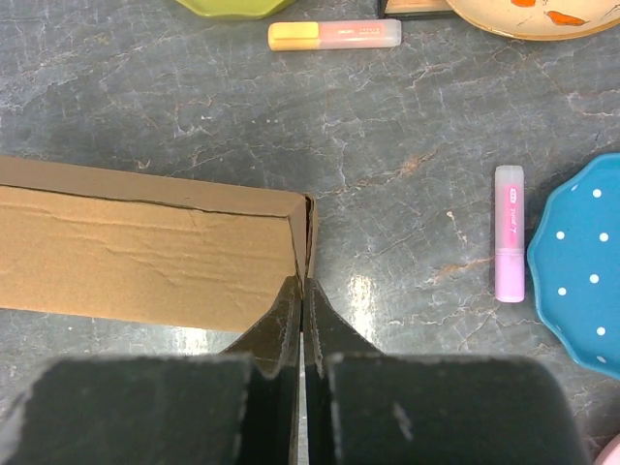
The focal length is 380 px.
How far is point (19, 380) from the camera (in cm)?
34.9
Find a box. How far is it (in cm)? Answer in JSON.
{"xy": [100, 242], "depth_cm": 16.1}
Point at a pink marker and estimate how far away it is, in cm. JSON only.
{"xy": [509, 176], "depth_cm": 32.5}
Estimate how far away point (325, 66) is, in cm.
34.5
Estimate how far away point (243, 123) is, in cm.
34.7
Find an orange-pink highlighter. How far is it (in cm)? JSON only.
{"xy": [371, 33], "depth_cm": 33.1}
